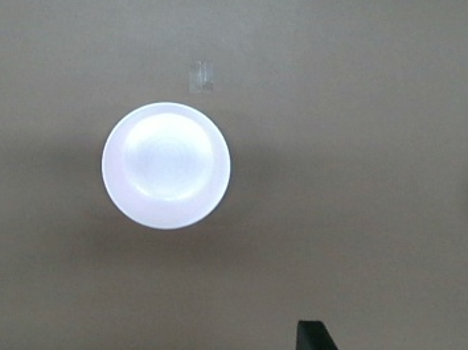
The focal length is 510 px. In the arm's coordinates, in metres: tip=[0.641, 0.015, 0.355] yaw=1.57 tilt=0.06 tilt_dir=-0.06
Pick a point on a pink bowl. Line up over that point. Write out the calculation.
Pink bowl: at (164, 167)
Where the gripper would land: (171, 146)
Offset right in the picture ≈ -0.008 m
Offset up in the picture ≈ -0.021 m
Picture right, in the arm's axes = (cos(yaw), sin(yaw)) = (cos(1.57), sin(1.57)) = (0.001, 1.000)
Picture up, in the arm's axes = (-sin(yaw), cos(yaw)) = (-1.000, 0.001)
Move = offset right * picture right + offset up * picture up = -0.008 * (0.001, 1.000) + (-0.021) * (-1.000, 0.001) = (0.021, -0.008) m
New position = tip + move = (0.641, 0.015) + (0.021, -0.008) = (0.662, 0.007) m
Length of the move = sqrt(0.021^2 + (-0.008)^2) = 0.022 m
Lined up before moving (within 0.02 m)? 0.022 >= 0.02, so no
